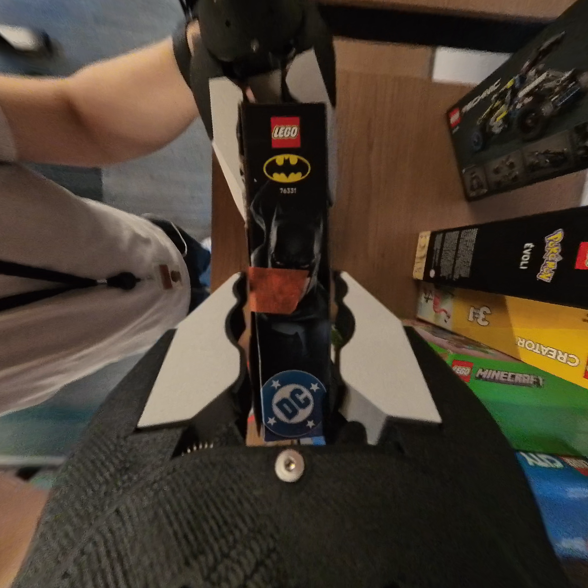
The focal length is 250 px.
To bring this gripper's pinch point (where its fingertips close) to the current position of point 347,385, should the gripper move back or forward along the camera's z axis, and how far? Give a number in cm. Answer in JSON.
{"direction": "back", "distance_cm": 8.2}

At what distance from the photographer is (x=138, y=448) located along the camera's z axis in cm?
5.7

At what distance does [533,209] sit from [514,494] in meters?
0.535

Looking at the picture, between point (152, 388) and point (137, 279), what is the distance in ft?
1.551

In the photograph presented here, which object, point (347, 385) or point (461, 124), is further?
point (461, 124)

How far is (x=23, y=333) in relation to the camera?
0.315 metres

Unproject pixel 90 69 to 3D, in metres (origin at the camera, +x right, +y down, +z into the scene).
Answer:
(-0.232, -0.255, 0.281)

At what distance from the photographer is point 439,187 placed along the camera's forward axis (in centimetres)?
39.6

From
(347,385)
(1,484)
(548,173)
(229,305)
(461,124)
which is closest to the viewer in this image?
(347,385)

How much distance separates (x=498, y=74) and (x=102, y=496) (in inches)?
18.68

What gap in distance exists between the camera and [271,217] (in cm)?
13.3

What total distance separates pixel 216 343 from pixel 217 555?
0.054 metres

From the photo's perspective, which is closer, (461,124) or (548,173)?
(548,173)

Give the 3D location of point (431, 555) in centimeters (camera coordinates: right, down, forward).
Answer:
(2.2, 4.2, 4.0)

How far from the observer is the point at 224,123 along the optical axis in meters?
0.180

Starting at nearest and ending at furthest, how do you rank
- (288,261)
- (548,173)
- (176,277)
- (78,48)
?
(288,261) < (548,173) < (176,277) < (78,48)

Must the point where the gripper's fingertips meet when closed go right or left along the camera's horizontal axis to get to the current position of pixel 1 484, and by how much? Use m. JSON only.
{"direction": "left", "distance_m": 0.264}

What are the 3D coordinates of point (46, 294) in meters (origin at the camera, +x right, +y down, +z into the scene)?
(-0.338, 0.001, 0.338)

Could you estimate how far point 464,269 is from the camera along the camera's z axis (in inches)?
11.60

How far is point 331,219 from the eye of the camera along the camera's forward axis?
392 millimetres

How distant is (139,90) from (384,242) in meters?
0.370

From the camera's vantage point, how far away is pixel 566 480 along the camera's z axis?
220mm

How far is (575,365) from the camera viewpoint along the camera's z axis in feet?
0.637

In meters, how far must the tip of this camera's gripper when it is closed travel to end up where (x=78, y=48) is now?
2.135

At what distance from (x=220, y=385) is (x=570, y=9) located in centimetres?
41.3

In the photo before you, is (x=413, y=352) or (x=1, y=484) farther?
(x=1, y=484)

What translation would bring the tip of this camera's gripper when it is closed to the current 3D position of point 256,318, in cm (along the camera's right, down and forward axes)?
(-2.0, 2.7, -1.3)
